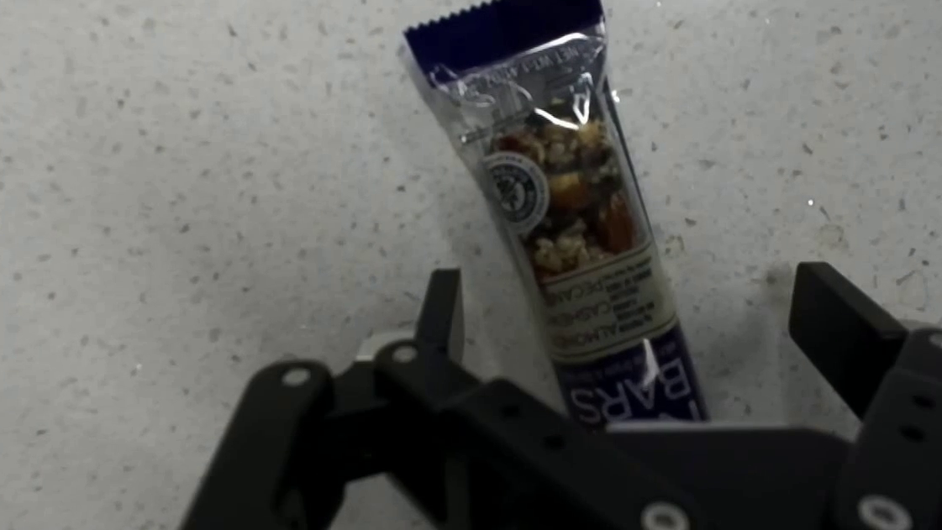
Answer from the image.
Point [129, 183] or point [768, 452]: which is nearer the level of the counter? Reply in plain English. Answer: It's point [129, 183].
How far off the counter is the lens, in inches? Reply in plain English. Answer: It's 6.5 inches up.
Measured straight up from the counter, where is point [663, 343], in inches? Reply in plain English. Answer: It's 0.7 inches up.
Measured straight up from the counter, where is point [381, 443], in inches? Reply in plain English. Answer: It's 2.5 inches up.
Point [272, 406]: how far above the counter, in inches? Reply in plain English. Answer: Its height is 2.9 inches.
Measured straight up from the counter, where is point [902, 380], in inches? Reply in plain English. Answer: Its height is 3.0 inches.
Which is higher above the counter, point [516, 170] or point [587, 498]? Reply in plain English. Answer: It's point [587, 498].
